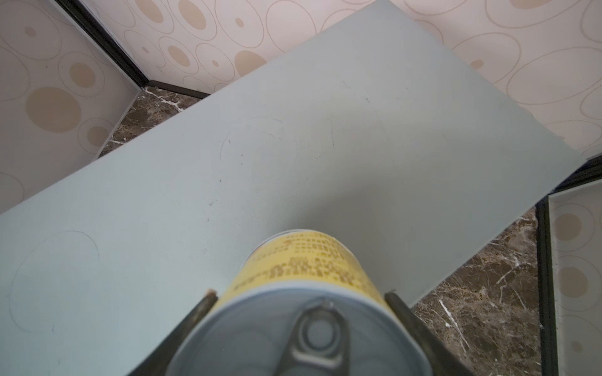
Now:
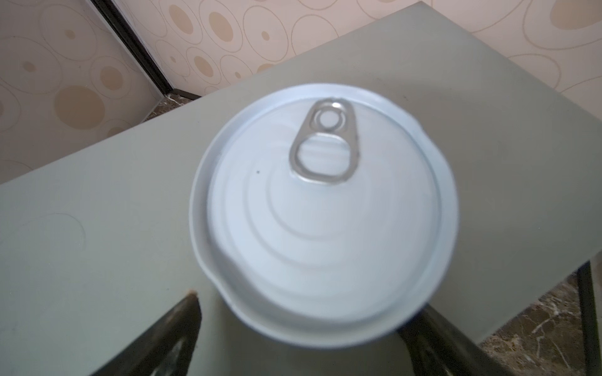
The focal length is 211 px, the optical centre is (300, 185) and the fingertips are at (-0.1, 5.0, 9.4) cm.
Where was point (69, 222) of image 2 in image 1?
[81, 237]
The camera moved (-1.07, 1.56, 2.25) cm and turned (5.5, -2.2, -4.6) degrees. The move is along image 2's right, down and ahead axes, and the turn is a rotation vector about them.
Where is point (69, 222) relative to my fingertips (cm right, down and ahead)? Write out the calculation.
In image 1: (81, 237)
Lens distortion: small
Corrected for the turn = (81, 237) rotated by (-5.5, 2.2, 4.6) degrees = (88, 239)
Shift in x = 88 - 69 = 19 px
Pixels from centre = 88 - 300 = -212 px
Depth = (focal length × move right - pixels from centre × move ahead) / shift = (211 × (-1.07) - (-212) × 2.25) / 19 = (-225.77 - (-477)) / 19 = 251.23 / 19 = 13.2 cm
Right of the camera ≈ -14.5 cm
Down from the camera ≈ 2.1 cm
From the fingertips = (right, down, depth) - fingertips = (-14.5, 2.1, 13.2) - (-0.1, 5.0, 9.4) = (-14.4, -2.9, 3.8) cm
Between the fingers? no
